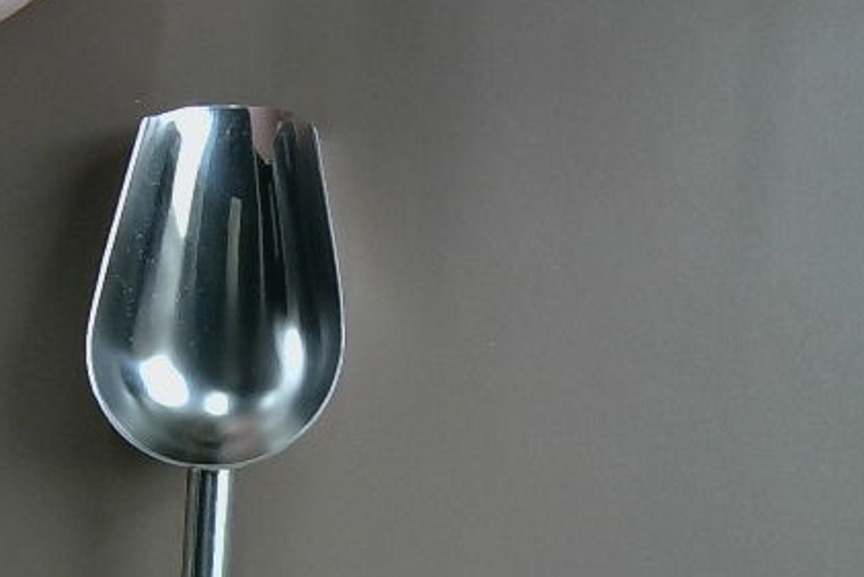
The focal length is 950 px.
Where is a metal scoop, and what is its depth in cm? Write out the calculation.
Position in the image: (216, 313)
Edges: (107, 415), (317, 415)
Size in the image = 317 − 107 = 210 px
True size ≈ 7.8 cm
Depth = focal length × true size / size in the image = 950 × 7.8 / 210 = 35.3 cm
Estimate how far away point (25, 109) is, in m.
0.40
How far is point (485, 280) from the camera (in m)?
0.39
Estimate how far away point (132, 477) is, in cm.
40.3
